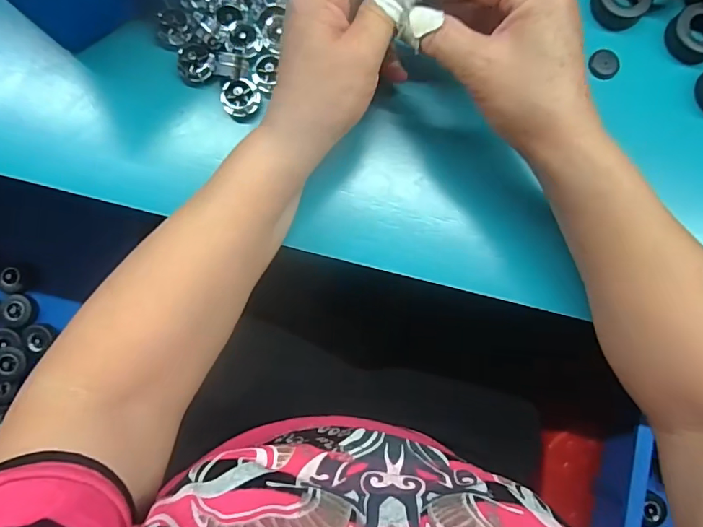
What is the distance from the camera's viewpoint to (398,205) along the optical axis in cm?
33.3

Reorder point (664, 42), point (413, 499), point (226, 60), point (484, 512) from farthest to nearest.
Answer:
point (664, 42) > point (226, 60) > point (413, 499) > point (484, 512)

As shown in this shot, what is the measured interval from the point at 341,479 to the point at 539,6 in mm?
285

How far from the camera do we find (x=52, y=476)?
8.54 inches

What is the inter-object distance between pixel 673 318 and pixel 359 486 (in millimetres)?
197

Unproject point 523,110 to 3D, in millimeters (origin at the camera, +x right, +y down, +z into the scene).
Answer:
(89, -80, 254)

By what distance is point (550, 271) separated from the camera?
0.316 m

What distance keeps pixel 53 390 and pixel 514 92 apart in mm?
282

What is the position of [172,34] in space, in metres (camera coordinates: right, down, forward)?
(-0.123, -0.158, 0.337)

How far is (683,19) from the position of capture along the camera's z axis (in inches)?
13.51

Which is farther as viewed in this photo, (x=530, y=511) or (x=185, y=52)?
(x=185, y=52)

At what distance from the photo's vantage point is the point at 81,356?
0.257 metres

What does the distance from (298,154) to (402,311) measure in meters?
0.333

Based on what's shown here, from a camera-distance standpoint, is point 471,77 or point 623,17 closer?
point 471,77

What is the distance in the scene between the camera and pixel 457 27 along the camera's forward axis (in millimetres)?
265

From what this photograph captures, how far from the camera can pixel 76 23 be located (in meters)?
0.323

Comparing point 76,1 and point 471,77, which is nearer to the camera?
point 471,77

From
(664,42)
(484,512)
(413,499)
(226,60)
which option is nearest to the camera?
(484,512)

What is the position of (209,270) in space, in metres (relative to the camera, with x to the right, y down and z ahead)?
(-0.080, 0.004, 0.277)

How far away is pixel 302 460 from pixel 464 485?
0.099 metres

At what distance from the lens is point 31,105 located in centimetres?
34.4

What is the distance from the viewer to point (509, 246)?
1.070ft

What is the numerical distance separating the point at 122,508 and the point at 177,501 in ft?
0.081
